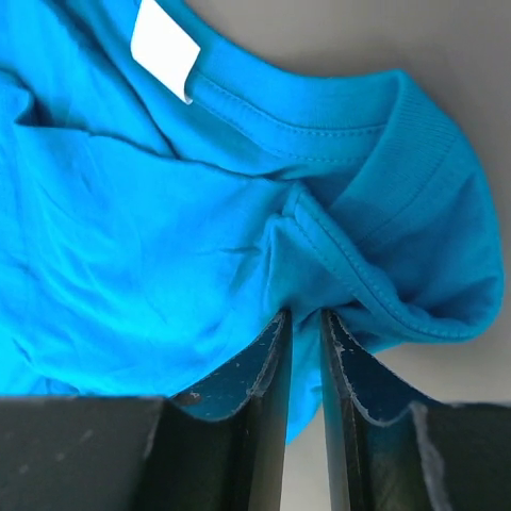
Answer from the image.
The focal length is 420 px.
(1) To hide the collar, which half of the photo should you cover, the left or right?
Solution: right
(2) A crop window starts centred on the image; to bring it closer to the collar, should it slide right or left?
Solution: right
